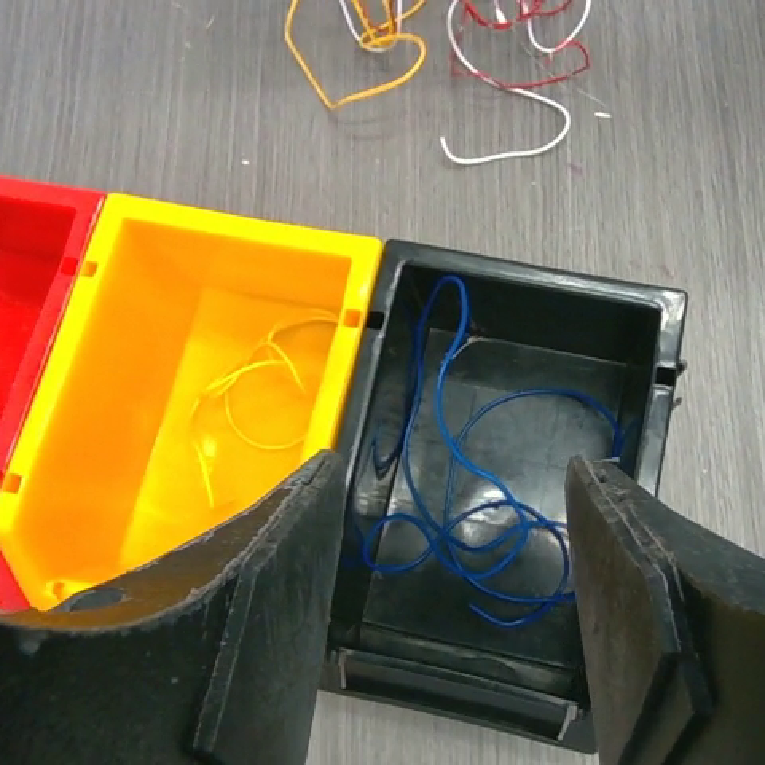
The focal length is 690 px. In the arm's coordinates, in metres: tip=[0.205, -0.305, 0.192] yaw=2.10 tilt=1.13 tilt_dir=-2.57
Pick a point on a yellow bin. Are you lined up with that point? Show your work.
Yellow bin: at (188, 402)
Going straight down, the gripper lands at: (506, 519)
Offset right in the image ≈ -0.158 m
Offset up in the image ≈ 0.057 m
Image right, in the arm's axes = (cos(yaw), sin(yaw)) = (cos(2.10), sin(2.10)) = (-0.505, 0.863)
Image up, in the arm's axes = (-sin(yaw), cos(yaw)) = (-0.863, -0.505)
Move = offset right × image right + offset up × image up = -0.158 × (-0.505, 0.863) + 0.057 × (-0.863, -0.505) = (0.031, -0.165) m
Goal = tip + move = (0.205, -0.305) + (0.031, -0.165) = (0.236, -0.470) m
Length of the move = √(0.031² + (-0.165)²) = 0.168 m
Lined up (within 0.02 m)? 0.168 ≥ 0.02, so no
